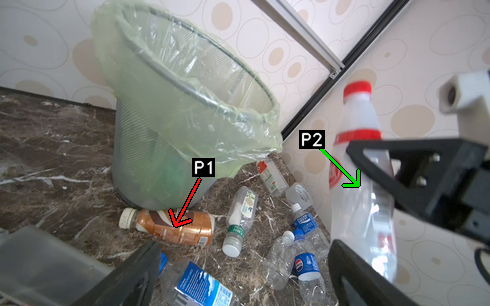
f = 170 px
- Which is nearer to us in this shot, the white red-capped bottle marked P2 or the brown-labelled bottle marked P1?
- The white red-capped bottle
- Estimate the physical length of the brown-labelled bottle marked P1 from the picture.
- 165 millimeters
